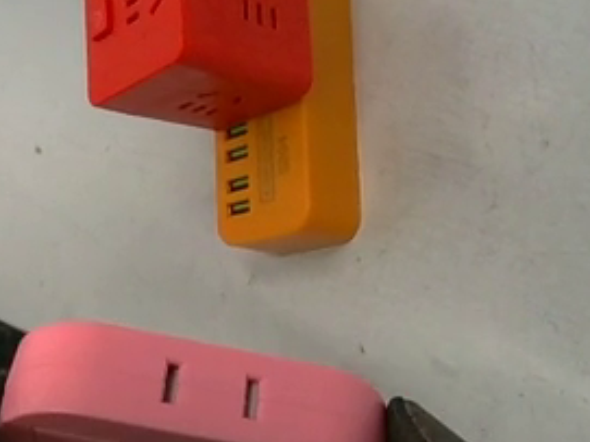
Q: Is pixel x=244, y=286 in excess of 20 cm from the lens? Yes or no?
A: yes
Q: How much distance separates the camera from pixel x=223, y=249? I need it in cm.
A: ~38.7 cm
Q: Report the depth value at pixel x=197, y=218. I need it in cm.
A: ~40.1 cm
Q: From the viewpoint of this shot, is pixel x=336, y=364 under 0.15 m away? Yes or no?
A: no
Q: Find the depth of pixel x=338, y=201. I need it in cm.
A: ~32.7 cm
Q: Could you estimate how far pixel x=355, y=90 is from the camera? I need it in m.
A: ~0.346 m
